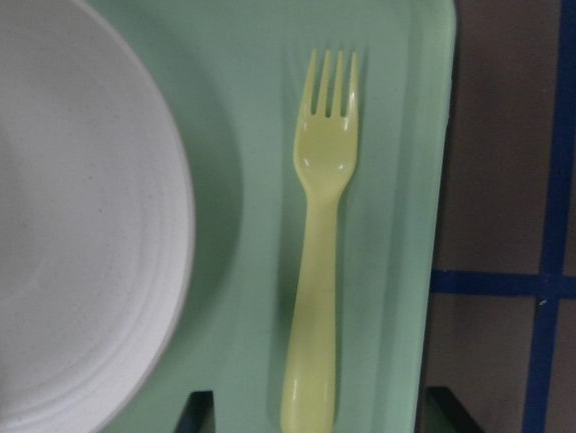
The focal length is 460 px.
**What is the full left/right, up/down, forward/back move of the jaws toward the plate located at (78, 204)?
[1] right: 96mm, then up: 70mm, then forward: 35mm
[2] left: 96mm, then up: 70mm, then forward: 35mm
[3] left: 96mm, then down: 70mm, then forward: 35mm
[4] right: 96mm, then down: 70mm, then forward: 35mm**
2

